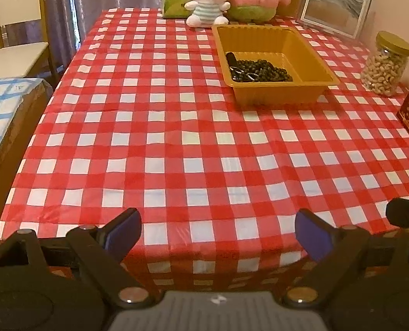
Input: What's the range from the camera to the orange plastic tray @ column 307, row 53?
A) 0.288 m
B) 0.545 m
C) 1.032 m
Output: B) 0.545 m
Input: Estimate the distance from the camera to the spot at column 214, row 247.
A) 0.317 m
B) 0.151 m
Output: A) 0.317 m
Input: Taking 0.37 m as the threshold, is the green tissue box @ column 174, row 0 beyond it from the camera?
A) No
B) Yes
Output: B) Yes
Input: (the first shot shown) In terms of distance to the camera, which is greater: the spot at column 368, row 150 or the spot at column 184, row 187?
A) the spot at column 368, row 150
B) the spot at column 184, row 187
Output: A) the spot at column 368, row 150
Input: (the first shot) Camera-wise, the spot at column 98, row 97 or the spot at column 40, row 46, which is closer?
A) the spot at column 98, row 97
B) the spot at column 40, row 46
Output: A) the spot at column 98, row 97
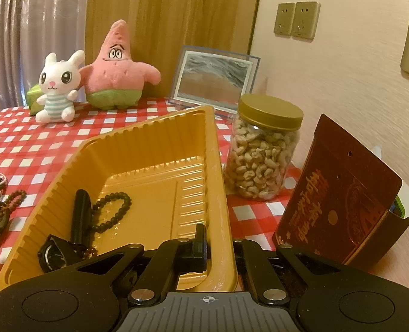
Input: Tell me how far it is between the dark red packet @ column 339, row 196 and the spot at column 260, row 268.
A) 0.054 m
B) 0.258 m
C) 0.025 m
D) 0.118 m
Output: D) 0.118 m
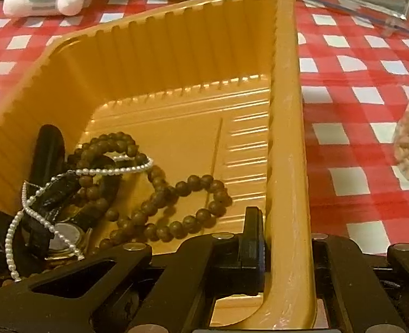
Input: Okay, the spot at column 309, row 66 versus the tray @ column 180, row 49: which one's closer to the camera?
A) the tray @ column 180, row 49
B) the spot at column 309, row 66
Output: A) the tray @ column 180, row 49
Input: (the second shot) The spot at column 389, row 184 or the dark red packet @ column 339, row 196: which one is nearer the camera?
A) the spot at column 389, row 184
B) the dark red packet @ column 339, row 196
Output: A) the spot at column 389, row 184
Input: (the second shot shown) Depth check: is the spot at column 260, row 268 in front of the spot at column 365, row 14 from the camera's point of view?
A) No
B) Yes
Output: B) Yes
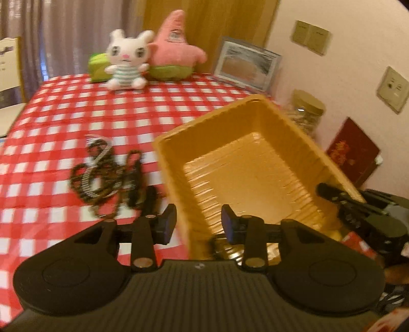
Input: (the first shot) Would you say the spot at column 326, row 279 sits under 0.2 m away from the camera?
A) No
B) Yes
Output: B) Yes
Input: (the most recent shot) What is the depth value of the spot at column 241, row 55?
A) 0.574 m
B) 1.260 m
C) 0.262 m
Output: A) 0.574 m
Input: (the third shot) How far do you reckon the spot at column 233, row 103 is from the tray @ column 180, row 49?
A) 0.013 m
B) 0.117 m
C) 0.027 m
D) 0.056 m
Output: D) 0.056 m
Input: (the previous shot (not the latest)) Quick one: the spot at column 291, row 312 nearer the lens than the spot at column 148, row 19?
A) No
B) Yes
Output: B) Yes
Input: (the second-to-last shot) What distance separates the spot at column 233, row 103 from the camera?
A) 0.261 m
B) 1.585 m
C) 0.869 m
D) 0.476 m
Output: A) 0.261 m
